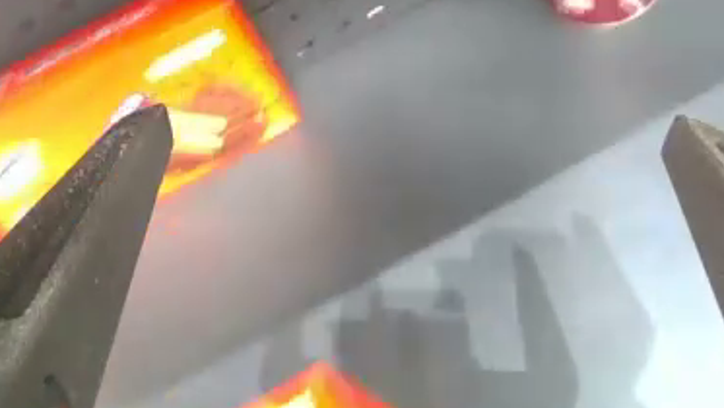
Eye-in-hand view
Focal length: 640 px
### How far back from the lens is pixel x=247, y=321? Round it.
Looks like 13 in.

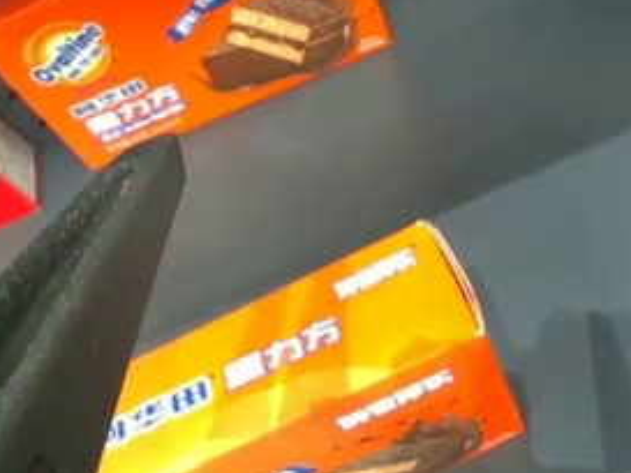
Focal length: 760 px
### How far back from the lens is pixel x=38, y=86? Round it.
Looks like 15 in.

